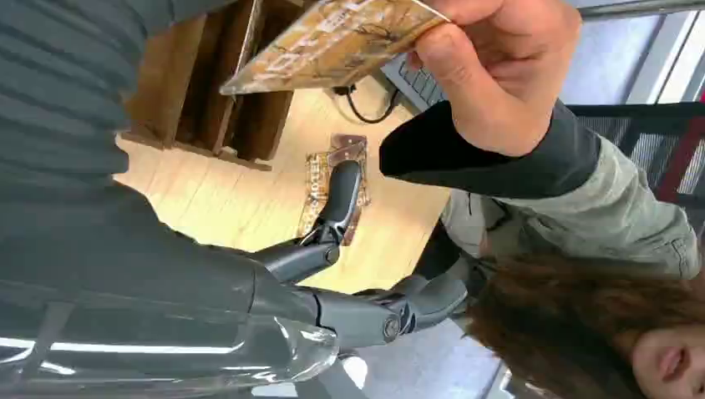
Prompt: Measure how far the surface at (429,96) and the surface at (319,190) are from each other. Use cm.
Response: 19.9 cm.

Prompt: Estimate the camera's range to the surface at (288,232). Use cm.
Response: 39.0 cm.

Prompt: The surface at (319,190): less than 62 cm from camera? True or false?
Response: True.

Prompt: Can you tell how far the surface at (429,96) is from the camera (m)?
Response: 0.469 m.

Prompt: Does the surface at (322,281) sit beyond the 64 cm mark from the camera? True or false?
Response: False.

